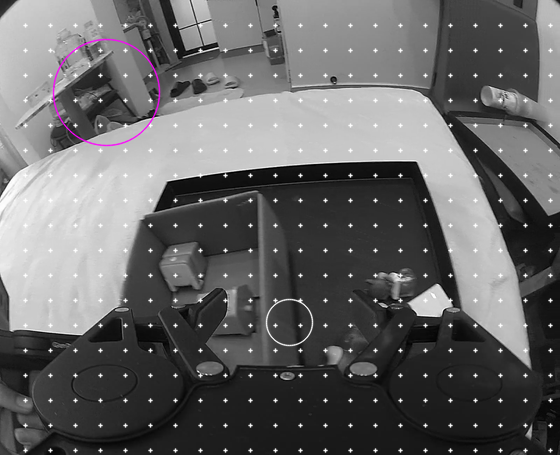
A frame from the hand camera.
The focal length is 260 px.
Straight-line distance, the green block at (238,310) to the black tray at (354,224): 190 mm.
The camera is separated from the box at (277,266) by 245 mm.
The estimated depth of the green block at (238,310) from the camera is 245 mm.
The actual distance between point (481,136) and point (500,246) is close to 349 mm.
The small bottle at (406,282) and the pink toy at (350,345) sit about 93 mm from each other.
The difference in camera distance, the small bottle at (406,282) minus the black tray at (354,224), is -81 mm.
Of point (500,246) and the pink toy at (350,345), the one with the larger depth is point (500,246).
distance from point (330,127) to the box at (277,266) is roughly 357 mm
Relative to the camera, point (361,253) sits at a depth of 318 mm.
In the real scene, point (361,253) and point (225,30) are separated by 2801 mm, point to point.
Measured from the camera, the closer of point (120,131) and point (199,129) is point (199,129).
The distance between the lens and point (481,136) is 467 mm.
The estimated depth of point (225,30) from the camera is 2038 mm.
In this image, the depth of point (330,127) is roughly 490 mm.
